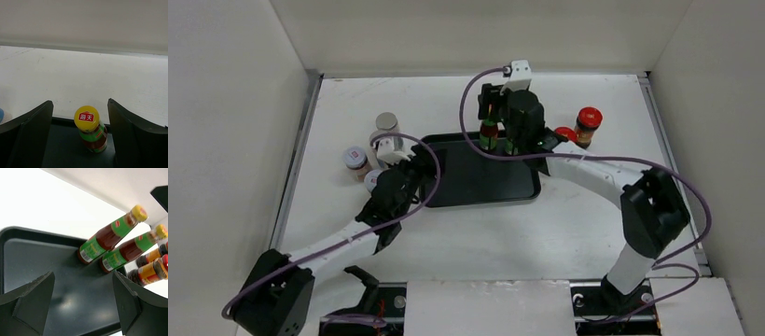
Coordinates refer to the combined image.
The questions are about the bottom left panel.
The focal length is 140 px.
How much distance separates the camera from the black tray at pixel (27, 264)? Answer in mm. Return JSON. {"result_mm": 291}
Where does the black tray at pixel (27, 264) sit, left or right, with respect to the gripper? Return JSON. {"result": "left"}
